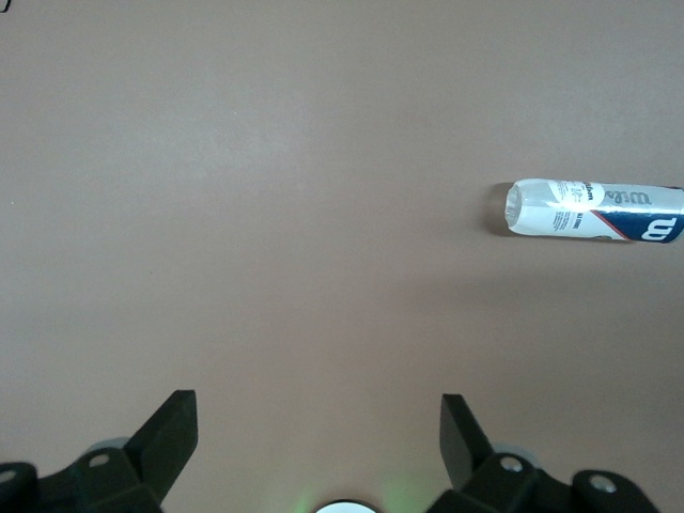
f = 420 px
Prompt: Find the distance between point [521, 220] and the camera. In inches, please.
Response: 21.1 inches

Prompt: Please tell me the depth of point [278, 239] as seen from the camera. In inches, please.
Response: 24.2 inches

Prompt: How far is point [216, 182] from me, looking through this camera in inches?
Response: 23.7 inches

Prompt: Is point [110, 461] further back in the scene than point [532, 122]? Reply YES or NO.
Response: NO

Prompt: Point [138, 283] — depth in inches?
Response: 25.1 inches

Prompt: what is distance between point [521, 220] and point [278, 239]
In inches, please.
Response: 13.3 inches

